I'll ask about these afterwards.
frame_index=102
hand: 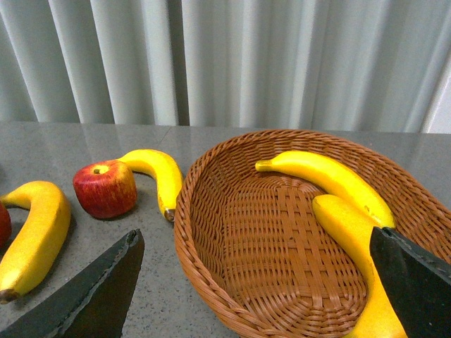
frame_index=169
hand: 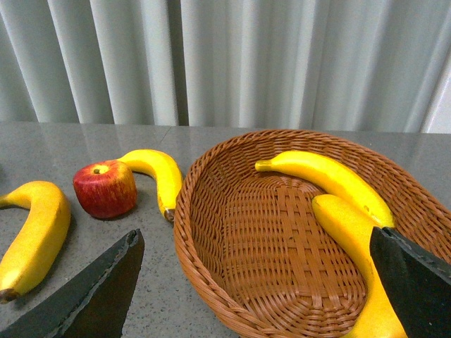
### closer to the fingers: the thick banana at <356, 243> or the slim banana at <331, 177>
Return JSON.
{"estimate": "thick banana"}

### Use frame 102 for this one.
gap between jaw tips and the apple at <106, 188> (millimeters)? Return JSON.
{"estimate_mm": 271}

